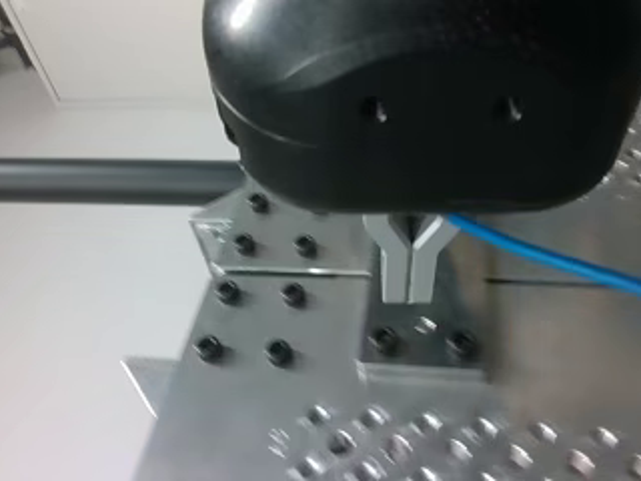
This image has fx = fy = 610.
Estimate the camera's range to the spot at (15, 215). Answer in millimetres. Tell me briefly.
That's 1470 mm.

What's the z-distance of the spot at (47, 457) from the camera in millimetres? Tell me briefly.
Roughly 1021 mm.

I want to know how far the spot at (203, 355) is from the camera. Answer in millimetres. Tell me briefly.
247 mm, roughly.

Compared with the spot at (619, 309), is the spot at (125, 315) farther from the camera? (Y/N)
Y

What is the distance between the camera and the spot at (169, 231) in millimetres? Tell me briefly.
The spot at (169, 231) sits about 1358 mm away.

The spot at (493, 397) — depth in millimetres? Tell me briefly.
Depth: 219 mm.

